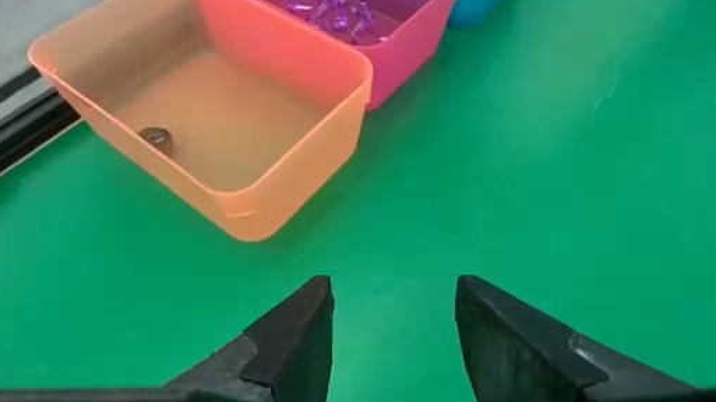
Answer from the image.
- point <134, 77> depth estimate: 362 mm.
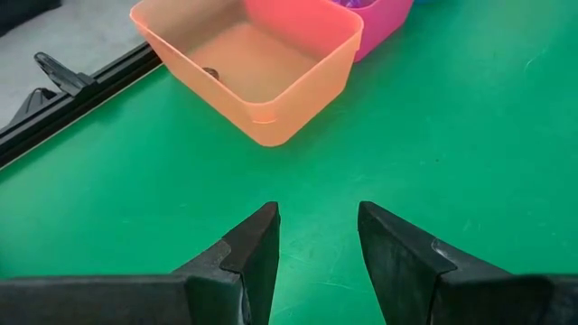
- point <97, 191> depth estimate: 265 mm.
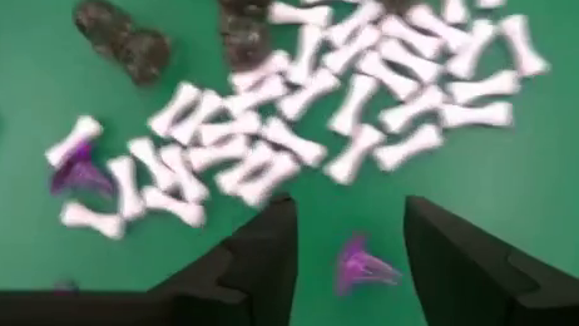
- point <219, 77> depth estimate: 168 mm.
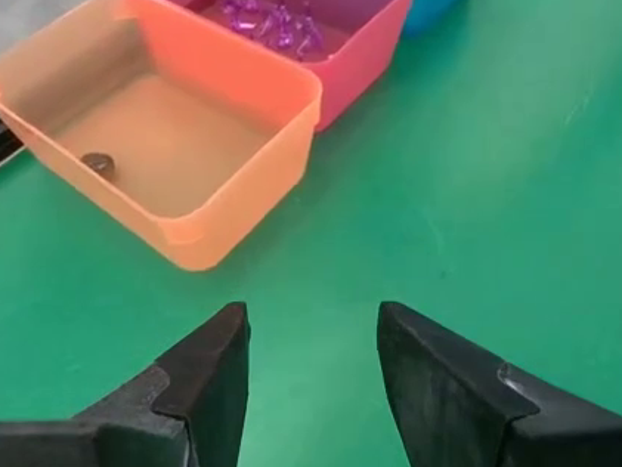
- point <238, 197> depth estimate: 258 mm.
